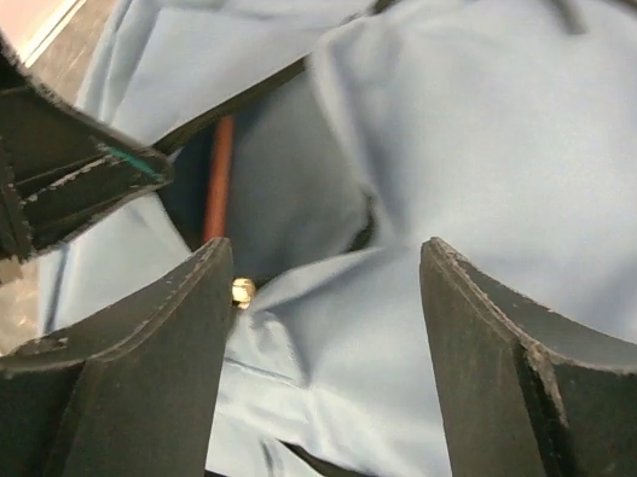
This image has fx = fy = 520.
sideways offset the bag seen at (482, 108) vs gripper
Right: 86 mm
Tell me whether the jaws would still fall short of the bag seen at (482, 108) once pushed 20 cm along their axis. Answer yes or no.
No
